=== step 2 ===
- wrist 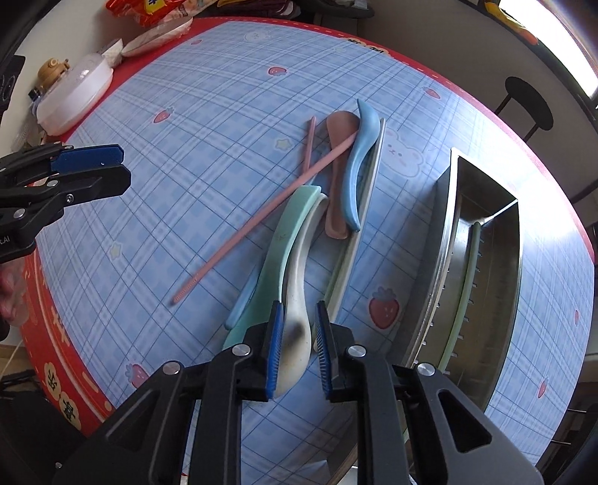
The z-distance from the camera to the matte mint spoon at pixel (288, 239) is 14.5cm.
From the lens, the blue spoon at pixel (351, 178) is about 16.8cm away.
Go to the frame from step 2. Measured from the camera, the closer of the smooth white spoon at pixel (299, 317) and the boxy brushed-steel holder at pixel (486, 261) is the smooth white spoon.
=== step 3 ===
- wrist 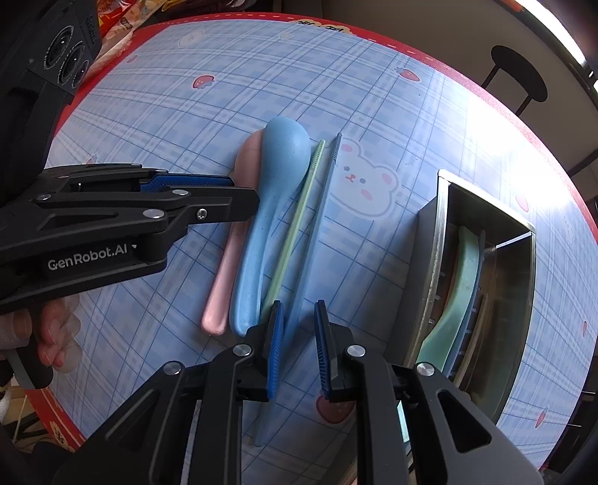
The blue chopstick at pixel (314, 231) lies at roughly 14.0cm from the camera.
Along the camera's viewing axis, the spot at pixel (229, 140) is 16.0cm out.
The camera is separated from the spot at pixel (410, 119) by 16.4cm.
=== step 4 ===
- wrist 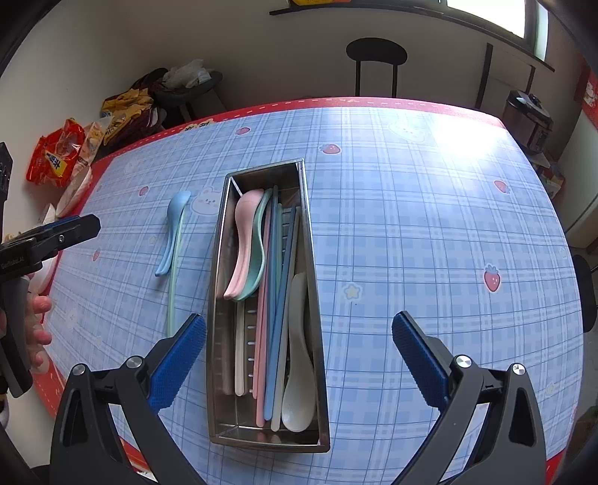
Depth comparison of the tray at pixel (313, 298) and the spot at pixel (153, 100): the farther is the spot at pixel (153, 100).
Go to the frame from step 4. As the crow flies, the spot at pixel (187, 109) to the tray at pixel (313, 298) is 113.6cm.
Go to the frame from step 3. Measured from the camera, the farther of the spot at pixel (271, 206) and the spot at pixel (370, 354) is the spot at pixel (271, 206).
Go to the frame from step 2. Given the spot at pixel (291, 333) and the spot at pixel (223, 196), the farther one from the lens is the spot at pixel (223, 196).
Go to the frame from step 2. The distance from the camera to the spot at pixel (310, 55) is 25.7cm.
